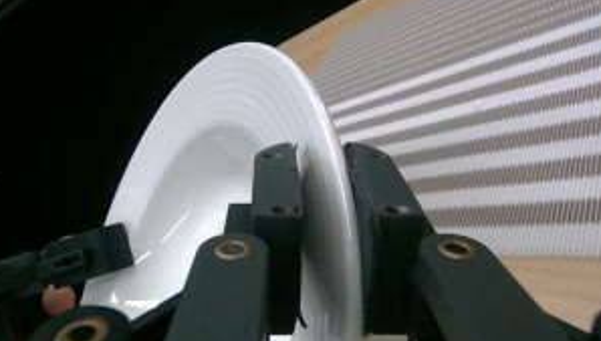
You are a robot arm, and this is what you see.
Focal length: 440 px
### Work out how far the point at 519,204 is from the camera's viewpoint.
8 inches.

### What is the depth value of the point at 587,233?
7 inches.

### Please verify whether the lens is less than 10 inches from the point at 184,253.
Yes.

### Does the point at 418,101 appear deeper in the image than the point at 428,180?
Yes.

